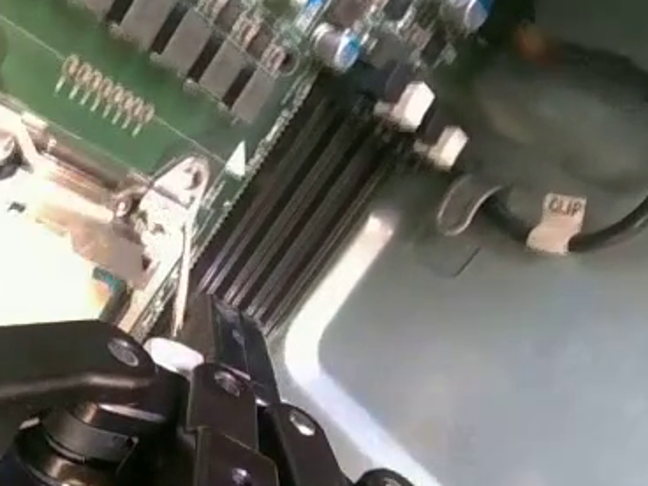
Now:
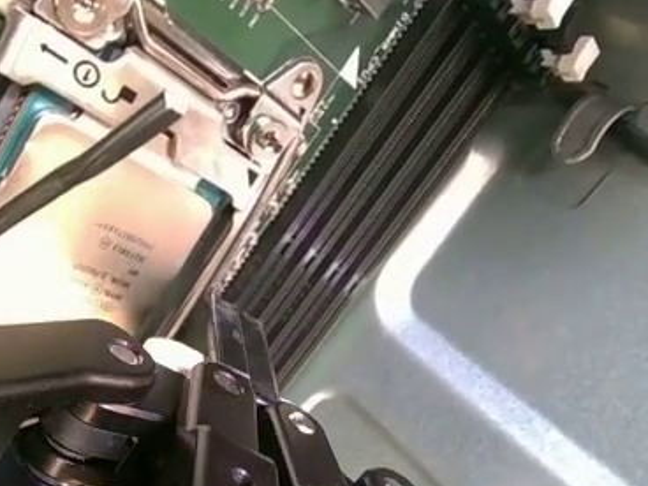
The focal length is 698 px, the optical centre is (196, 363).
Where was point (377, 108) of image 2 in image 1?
[265, 192]
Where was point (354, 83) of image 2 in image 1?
[242, 171]
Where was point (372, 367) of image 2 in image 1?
hidden
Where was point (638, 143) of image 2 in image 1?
[504, 220]
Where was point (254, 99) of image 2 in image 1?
[141, 195]
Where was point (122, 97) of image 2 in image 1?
[14, 207]
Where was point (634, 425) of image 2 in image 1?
[495, 477]
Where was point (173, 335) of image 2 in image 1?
hidden
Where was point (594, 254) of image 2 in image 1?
[469, 319]
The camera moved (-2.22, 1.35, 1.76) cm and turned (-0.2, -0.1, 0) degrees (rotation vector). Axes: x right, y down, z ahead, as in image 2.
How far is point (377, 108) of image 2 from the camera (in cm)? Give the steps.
Same point in image 1: (265, 192)
Lens distortion: small
With the camera's turn undone = (265, 192) rotated by (0.2, 0.1, 0) degrees = (266, 189)
Shift in x = 266 - 377 = -111 px
Pixels from centre = 266 - 196 = 70 px
Depth = (focal length · move right - pixels from centre · move ahead) / shift = (698 · (-2.22) - 70 · 1.76) / (-111) = (-1549.56 - 123.2) / (-111) = -1672.76 / (-111) = 15.1 cm
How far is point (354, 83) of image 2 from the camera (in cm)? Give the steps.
Same point in image 1: (242, 171)
Lens distortion: small
With the camera's turn undone = (242, 171) rotated by (0.2, 0.1, 0) degrees = (243, 168)
Shift in x = 243 - 354 = -111 px
Pixels from centre = 243 - 196 = 47 px
Depth = (focal length · move right - pixels from centre · move ahead) / shift = (698 · (-2.22) - 47 · 1.76) / (-111) = (-1549.56 - 82.72) / (-111) = -1632.28 / (-111) = 14.7 cm
